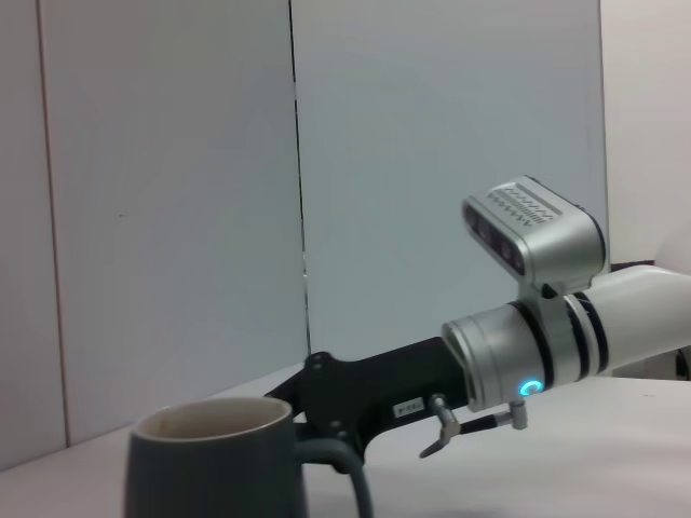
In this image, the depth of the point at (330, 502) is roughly 16.8 inches.
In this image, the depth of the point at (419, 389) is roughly 14.2 inches.
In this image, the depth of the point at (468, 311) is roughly 31.8 inches.
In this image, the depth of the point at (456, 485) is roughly 17.6 inches.
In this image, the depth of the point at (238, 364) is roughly 30.9 inches.
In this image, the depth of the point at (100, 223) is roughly 24.2 inches.
